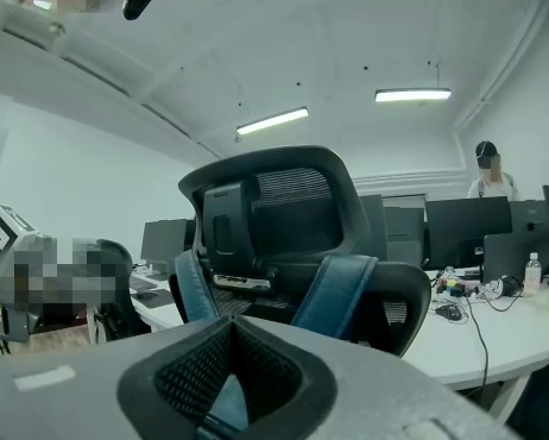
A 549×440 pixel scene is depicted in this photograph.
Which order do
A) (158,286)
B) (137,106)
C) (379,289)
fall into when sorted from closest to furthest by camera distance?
(379,289) < (158,286) < (137,106)

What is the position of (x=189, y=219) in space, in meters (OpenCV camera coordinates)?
(-0.561, -0.009, 1.102)

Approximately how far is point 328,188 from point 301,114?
2.67 metres

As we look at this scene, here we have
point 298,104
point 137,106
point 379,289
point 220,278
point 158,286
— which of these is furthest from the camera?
point 298,104

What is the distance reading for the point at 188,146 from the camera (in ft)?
10.75

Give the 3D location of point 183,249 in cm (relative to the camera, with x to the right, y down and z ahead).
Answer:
(-57.1, 18.4, 102.6)

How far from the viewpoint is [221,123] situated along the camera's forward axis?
126.59 inches

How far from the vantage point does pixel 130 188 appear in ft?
6.59

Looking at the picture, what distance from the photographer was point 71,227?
1.22 metres

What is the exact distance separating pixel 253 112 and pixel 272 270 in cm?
347.3

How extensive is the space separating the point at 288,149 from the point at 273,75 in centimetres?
292.2

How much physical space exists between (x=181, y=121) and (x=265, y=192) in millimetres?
3766

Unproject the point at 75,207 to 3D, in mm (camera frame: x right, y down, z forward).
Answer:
(-2225, -189, 1273)

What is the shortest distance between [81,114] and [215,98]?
205.4cm

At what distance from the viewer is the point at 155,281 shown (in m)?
0.98

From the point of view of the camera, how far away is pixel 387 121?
123.14 inches

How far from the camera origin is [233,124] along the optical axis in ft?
10.53

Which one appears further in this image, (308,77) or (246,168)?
(308,77)

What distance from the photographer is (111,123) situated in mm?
1721

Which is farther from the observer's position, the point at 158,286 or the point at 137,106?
the point at 137,106

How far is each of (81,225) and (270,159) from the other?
245.1cm

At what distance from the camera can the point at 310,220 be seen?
263 mm

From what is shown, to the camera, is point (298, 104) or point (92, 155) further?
point (298, 104)
